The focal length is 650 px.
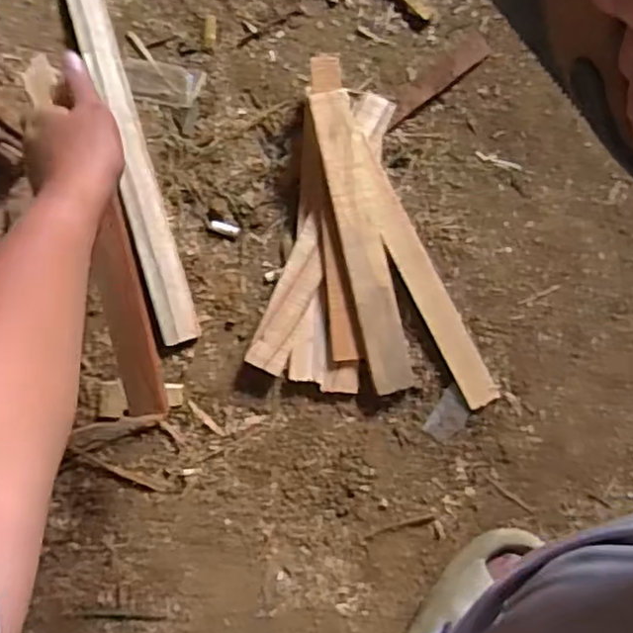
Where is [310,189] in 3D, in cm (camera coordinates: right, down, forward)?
(-0.6, -12.7, 63.7)

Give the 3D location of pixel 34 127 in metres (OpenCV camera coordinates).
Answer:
(-0.228, -0.154, 0.519)

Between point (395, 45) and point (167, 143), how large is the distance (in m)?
0.256

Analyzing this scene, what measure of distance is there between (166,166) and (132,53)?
0.130 meters

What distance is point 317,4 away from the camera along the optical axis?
0.658 meters

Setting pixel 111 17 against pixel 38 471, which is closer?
pixel 38 471

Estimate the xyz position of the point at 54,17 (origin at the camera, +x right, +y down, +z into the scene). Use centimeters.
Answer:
(-27.5, -31.6, 66.5)

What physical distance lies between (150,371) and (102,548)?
0.209 m

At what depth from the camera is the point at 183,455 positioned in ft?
2.161

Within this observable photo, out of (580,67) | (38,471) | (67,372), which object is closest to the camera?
(580,67)

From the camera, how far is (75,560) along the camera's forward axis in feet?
2.156

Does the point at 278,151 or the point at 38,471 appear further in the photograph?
the point at 278,151

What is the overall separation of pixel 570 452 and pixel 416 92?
390 mm

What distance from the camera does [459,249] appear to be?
2.164ft

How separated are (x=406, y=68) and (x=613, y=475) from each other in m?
0.455

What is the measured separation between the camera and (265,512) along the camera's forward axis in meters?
0.659

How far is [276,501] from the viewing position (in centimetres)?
66.0

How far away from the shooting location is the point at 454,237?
659 millimetres

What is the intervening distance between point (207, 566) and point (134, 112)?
0.456 meters

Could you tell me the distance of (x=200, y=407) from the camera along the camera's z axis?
0.657 m

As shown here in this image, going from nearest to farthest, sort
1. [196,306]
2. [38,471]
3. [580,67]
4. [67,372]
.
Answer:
1. [580,67]
2. [38,471]
3. [67,372]
4. [196,306]

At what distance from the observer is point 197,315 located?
2.150 ft
